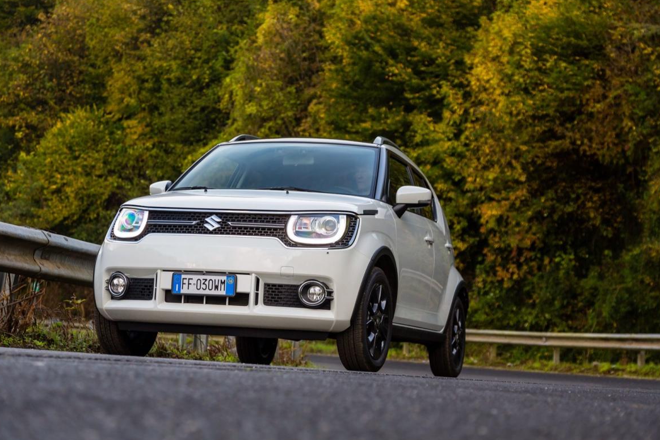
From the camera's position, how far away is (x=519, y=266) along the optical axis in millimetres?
53530

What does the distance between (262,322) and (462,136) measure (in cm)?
3794

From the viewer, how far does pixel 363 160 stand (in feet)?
58.1

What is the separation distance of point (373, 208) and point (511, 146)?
3302cm

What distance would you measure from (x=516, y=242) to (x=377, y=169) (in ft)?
106

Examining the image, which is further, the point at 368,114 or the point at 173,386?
the point at 368,114

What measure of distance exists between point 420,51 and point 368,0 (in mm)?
3238

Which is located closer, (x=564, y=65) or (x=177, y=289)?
(x=177, y=289)

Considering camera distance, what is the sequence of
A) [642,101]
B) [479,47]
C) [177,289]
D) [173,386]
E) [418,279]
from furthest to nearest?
[479,47] > [642,101] > [418,279] > [177,289] > [173,386]

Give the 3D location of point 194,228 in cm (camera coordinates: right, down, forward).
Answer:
(-93, 6, 1513)

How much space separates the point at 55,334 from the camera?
1871 cm

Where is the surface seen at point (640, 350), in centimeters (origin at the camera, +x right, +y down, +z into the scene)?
(586, 247, 4171)

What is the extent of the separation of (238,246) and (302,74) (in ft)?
199

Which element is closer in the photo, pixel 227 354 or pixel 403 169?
pixel 403 169

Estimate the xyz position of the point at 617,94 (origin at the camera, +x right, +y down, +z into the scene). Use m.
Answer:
(6.01, -2.61, 46.14)

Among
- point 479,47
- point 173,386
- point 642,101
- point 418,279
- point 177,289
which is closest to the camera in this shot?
point 173,386

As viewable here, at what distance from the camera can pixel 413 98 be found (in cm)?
5808

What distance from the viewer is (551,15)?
47964mm

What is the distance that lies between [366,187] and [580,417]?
955cm

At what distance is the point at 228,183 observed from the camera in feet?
57.8

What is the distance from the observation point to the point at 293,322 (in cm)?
1462

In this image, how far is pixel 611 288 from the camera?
47.3 metres

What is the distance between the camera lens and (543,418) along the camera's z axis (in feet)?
23.4
